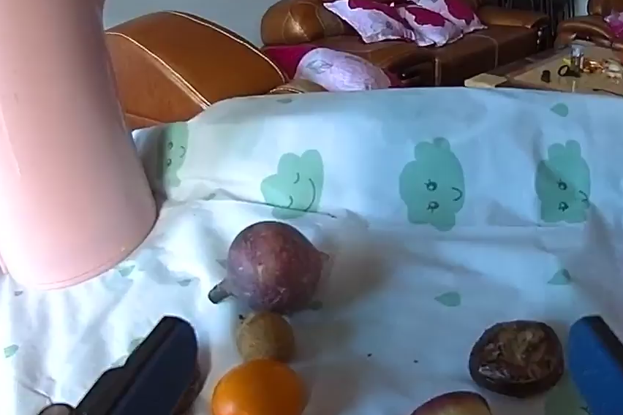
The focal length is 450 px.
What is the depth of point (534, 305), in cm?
21.8
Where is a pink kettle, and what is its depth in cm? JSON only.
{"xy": [57, 183], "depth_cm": 22.7}
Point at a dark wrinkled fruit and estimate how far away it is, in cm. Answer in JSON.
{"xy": [273, 265], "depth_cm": 20.0}
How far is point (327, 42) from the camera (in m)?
2.26
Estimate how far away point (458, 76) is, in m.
2.40
